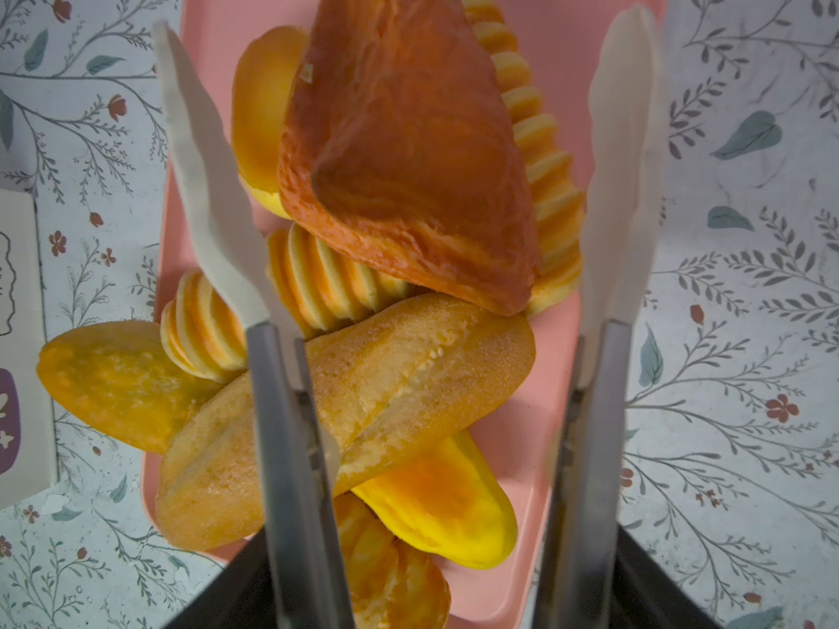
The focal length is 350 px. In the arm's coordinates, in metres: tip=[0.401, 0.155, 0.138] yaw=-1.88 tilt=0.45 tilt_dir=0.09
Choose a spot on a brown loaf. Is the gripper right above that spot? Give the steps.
Brown loaf: at (410, 374)
Going straight down, the gripper lands at: (464, 424)
Gap right in the picture ≈ -0.022 m
Gap up in the picture ≈ 0.020 m
Picture right, in the arm's axes = (cos(yaw), sin(yaw)) = (cos(-1.88), sin(-1.88)) = (-0.304, -0.953)
Picture up, in the arm's axes = (-sin(yaw), cos(yaw)) = (0.953, -0.304)
Move = gap right × picture right + gap up × picture up = -0.022 × (-0.304, -0.953) + 0.020 × (0.953, -0.304) = (0.026, 0.015) m
New position = tip + move = (0.401, 0.155) + (0.026, 0.015) = (0.427, 0.170) m
Length of the move = √(0.026² + 0.015²) = 0.030 m
Lined up (within 0.02 m)? 0.030 ≥ 0.02, so no
